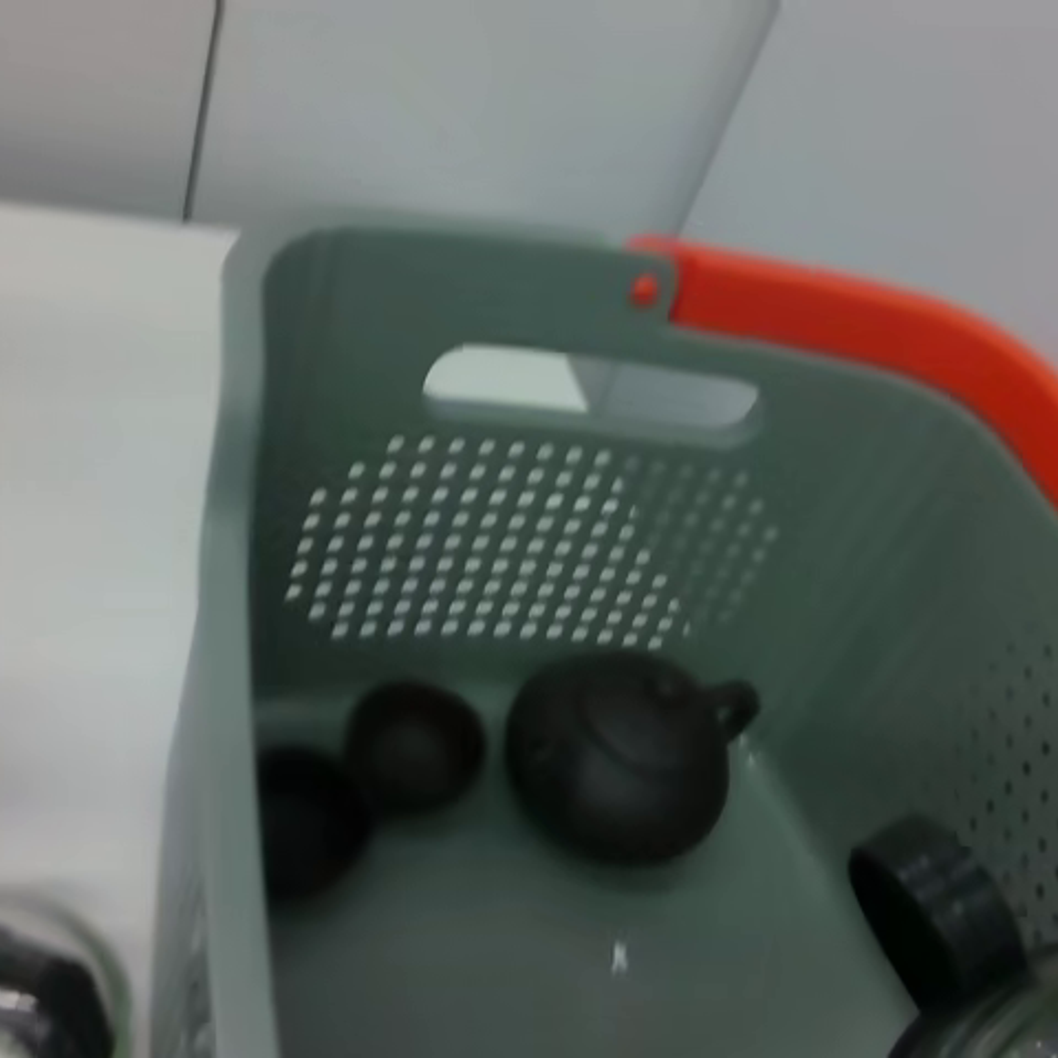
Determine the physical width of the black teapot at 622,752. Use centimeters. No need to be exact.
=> ~8 cm.
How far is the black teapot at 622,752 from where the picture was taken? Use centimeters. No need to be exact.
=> ~44 cm.
